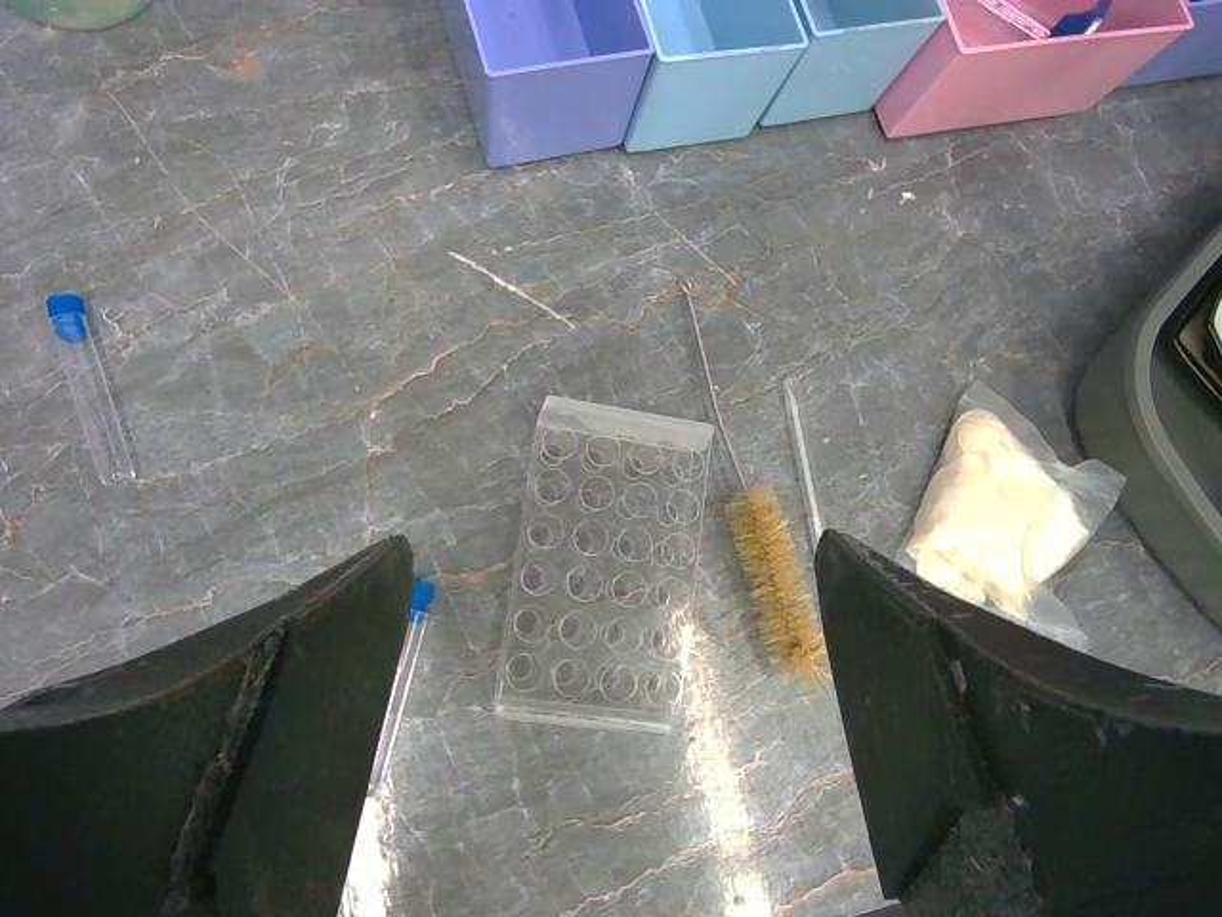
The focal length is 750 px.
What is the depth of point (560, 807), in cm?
31.9
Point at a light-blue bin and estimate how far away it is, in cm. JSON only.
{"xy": [711, 65], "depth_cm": 33.0}
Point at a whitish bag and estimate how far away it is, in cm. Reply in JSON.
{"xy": [1007, 511], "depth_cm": 36.7}
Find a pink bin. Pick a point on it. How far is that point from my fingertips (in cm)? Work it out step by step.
Where the fingertips would meet: pixel (613, 555), depth ~ 14.9 cm
Pink bin: pixel (978, 75), depth ~ 37.6 cm
Ahead = object depth - fingertip depth = 37.6 - 14.9 = 22.7 cm
Right of the fingertips ~ 18.3 cm
Down from the fingertips ~ -21.5 cm
Total distance = sqrt(ahead**2 + right**2 + down**2) = sqrt(22.7**2 + 18.3**2 + (-21.5)**2) = 36.2 cm
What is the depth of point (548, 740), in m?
0.323
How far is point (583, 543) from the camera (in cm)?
33.2
